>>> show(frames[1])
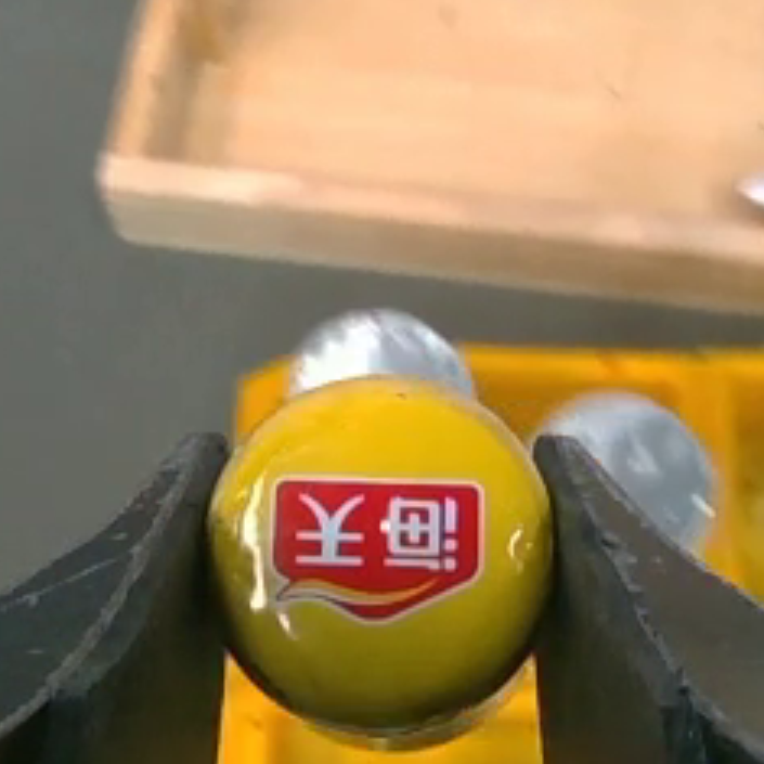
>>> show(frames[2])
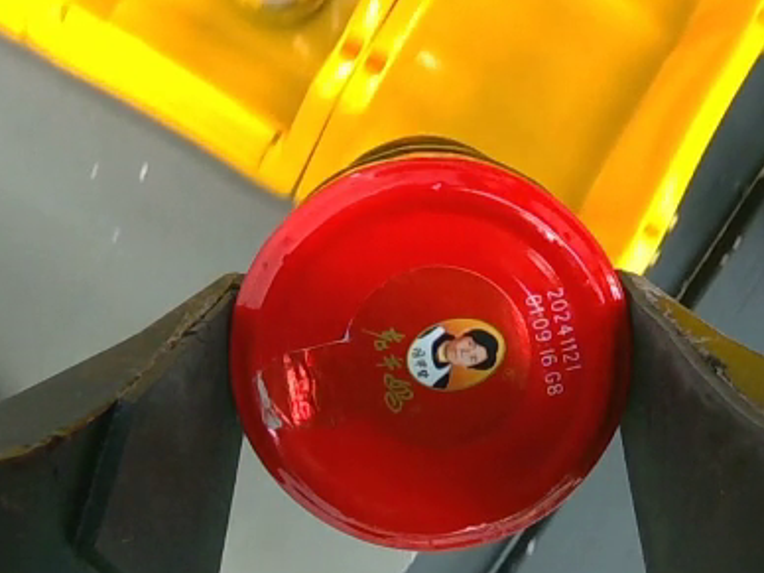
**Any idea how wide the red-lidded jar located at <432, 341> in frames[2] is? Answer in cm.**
6.2

